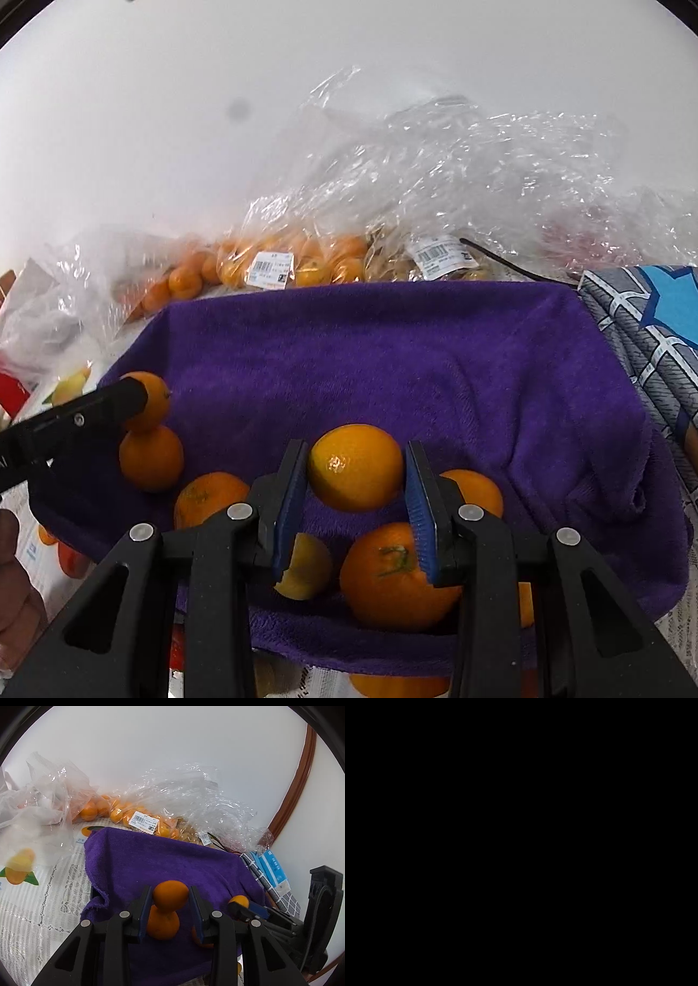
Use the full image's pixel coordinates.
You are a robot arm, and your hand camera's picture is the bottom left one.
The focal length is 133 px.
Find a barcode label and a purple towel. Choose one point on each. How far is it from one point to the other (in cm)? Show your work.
Barcode label: pixel (144, 823), depth ≈ 27.3 cm
Purple towel: pixel (151, 856), depth ≈ 22.3 cm
Offset across the image ≈ 7.4 cm
Depth offset = 27.3 − 22.3 = 5.0 cm
Total distance = √(offset across the image² + depth offset²) = √(7.4² + 5.0²) = 8.9 cm
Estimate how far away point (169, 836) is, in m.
0.289
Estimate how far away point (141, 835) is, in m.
0.211
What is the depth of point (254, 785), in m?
0.387
